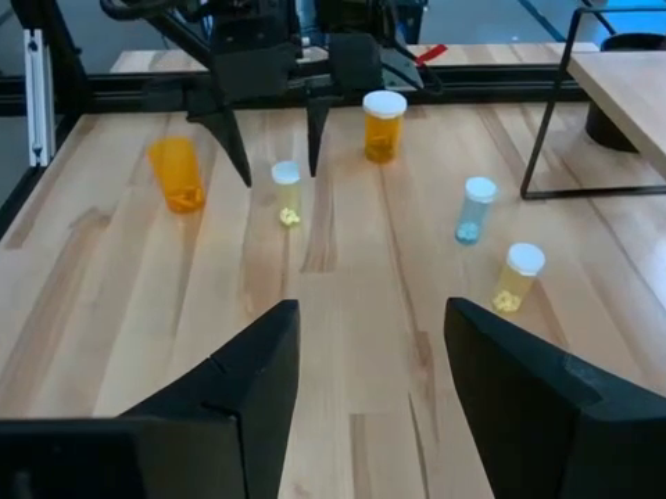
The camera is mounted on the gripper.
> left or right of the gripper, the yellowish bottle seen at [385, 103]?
right
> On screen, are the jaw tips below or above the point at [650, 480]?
above
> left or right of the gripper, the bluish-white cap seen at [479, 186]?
right
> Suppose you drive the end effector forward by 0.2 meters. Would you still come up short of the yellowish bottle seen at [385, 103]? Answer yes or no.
yes
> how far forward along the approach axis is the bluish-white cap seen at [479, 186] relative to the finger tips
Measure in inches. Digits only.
11.2
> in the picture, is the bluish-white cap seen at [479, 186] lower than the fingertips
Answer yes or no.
no
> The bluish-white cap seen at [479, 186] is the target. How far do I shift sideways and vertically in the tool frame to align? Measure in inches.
right by 4.3 and down by 1.2
